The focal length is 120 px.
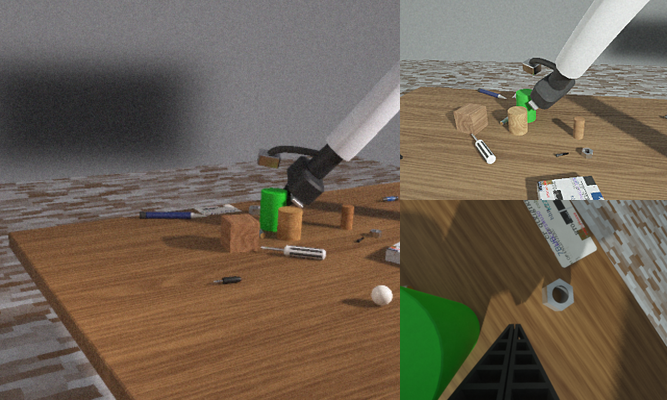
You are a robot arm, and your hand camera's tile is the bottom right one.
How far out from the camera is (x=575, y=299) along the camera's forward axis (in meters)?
0.132

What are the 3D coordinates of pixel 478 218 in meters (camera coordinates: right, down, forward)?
(-0.052, -0.077, 0.112)

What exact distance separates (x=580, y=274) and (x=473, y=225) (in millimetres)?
118

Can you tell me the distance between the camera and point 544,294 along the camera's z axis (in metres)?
0.114

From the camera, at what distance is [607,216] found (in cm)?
145.0

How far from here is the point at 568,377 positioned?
0.121 m

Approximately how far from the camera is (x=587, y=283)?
13.8 cm

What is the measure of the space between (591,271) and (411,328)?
152 millimetres

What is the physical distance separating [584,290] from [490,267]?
9.9 cm

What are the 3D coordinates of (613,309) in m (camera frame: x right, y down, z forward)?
(0.091, 0.010, 0.144)

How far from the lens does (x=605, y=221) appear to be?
4.696 ft

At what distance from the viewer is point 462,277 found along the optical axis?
0.104m

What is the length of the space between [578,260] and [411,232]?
155mm

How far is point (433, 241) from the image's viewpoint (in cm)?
10.0

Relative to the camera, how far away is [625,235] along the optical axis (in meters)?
1.498

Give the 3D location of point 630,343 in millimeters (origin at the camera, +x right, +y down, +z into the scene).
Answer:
(108, 48, 145)

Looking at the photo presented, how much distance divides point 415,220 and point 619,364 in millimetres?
235

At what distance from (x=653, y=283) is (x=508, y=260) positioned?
2.046m
